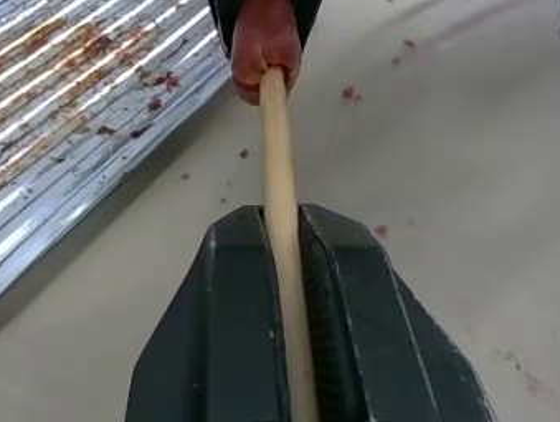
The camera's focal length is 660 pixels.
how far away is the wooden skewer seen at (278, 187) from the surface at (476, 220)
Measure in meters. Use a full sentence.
The vector from the surface at (476, 220) to the wooden skewer seen at (278, 187) has a length of 0.149 meters.

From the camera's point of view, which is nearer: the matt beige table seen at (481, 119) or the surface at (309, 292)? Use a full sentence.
Of the matt beige table seen at (481, 119) and the surface at (309, 292), the one in front from the camera's view is the surface at (309, 292).

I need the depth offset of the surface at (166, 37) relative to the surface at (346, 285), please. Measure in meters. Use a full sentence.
From the viewpoint, the surface at (166, 37) is farther than the surface at (346, 285) by approximately 0.207 meters.

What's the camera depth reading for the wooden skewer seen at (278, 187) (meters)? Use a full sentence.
In camera coordinates, the wooden skewer seen at (278, 187) has a depth of 0.104 meters.

